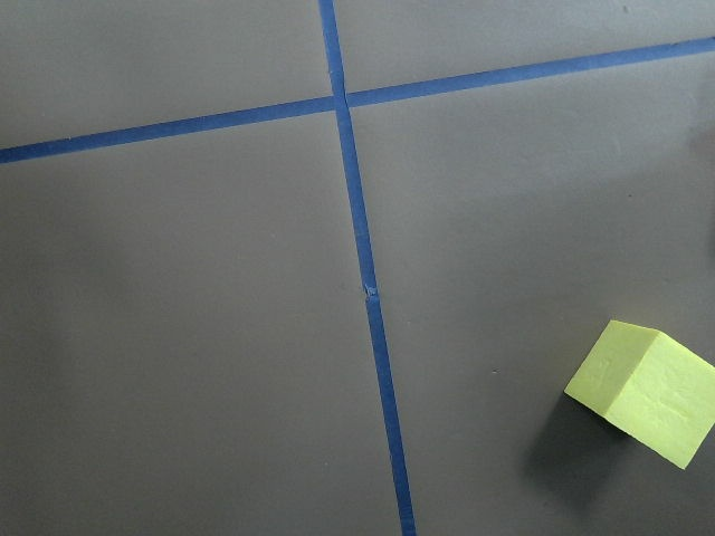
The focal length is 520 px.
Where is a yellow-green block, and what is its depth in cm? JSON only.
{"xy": [646, 390], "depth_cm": 30.6}
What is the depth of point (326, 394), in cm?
36.3
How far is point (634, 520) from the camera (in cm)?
36.9
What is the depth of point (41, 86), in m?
0.353
